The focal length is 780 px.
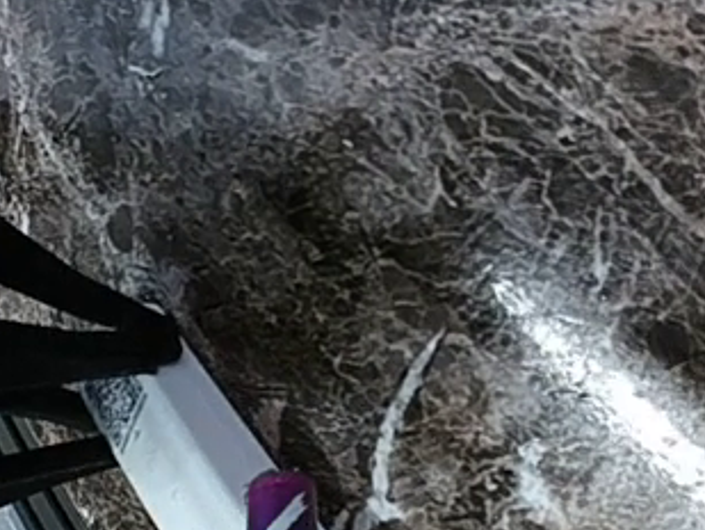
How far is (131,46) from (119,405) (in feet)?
0.358

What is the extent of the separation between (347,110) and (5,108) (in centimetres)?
19.8

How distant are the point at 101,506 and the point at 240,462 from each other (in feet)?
0.388

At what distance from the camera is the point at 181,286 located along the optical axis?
0.224 metres

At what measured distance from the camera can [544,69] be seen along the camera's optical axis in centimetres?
13.8

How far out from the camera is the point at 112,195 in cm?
24.5

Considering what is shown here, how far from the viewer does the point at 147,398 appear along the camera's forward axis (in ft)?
0.674

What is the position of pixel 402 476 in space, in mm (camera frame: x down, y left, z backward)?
(48, -12, -173)

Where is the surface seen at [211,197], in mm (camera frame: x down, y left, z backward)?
(-18, 38, -209)

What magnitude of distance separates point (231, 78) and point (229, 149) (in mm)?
19

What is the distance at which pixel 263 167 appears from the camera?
19.3 cm

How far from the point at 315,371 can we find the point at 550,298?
0.222 ft

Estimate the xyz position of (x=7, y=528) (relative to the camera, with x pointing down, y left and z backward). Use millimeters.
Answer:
(133, 168, -347)

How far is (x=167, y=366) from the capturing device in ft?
0.688

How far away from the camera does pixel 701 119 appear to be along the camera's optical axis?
11.9cm

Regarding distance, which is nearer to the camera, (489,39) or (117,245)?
(489,39)

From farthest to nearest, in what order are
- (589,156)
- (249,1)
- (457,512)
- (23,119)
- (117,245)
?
1. (23,119)
2. (117,245)
3. (249,1)
4. (457,512)
5. (589,156)

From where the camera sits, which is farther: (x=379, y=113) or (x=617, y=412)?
(x=379, y=113)

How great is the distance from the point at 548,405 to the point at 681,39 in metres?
0.071

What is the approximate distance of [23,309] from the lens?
30.7cm

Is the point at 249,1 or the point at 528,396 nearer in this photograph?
the point at 528,396

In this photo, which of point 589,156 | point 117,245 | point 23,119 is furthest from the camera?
point 23,119

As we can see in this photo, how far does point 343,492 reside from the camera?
187mm
